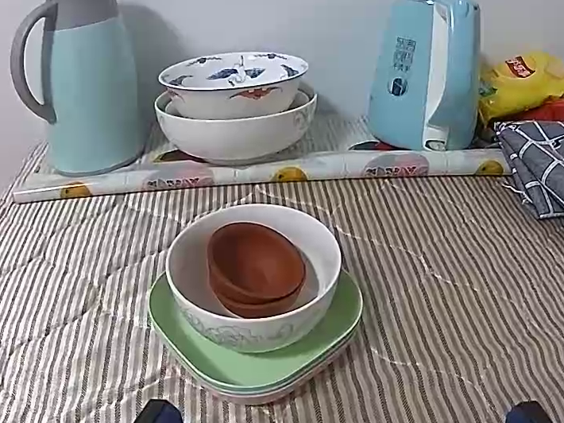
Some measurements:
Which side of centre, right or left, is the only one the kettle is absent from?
left
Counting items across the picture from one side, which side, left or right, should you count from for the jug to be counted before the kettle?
left
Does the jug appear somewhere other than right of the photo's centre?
yes
